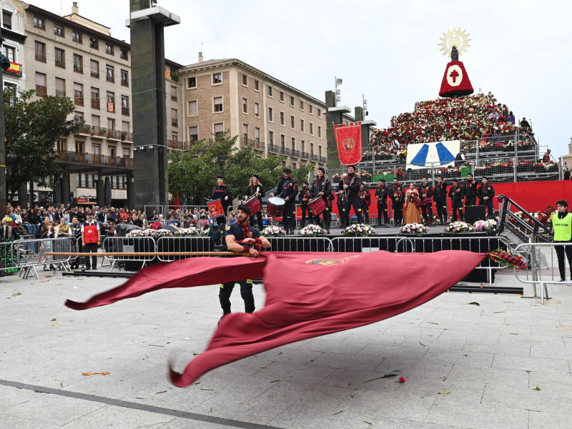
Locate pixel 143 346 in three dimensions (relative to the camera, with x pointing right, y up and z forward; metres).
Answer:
(-1.95, -1.80, 6.97)

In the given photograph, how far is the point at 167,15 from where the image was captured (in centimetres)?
2316

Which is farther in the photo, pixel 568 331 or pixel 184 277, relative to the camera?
pixel 568 331

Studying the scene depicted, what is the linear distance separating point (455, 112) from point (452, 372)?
35.4 m

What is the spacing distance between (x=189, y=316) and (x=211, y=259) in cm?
301

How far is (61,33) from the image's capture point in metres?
48.7

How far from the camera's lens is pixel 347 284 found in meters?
5.32

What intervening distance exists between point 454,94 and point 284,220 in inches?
1196

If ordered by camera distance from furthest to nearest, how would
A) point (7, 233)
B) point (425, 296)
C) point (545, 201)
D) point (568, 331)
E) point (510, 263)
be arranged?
point (545, 201) > point (7, 233) > point (510, 263) > point (568, 331) > point (425, 296)

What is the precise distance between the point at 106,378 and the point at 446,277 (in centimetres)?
389

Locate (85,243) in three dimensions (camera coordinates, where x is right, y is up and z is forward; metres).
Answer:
(-6.57, -0.95, 16.75)

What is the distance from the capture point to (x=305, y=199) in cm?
1786

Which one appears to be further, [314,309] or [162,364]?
[162,364]

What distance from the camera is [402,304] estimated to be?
5.13 meters

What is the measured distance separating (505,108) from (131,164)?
3609cm

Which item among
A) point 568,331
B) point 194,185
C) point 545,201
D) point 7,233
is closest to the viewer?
point 568,331

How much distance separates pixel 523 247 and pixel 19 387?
31.3 ft

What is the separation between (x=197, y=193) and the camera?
1826 inches

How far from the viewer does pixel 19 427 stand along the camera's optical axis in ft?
13.9

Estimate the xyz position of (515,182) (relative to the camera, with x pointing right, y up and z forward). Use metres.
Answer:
(11.75, 1.63, 26.22)

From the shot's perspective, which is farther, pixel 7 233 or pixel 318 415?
pixel 7 233

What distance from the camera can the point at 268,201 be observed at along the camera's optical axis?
57.1 ft

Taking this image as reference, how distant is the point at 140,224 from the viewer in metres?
19.7
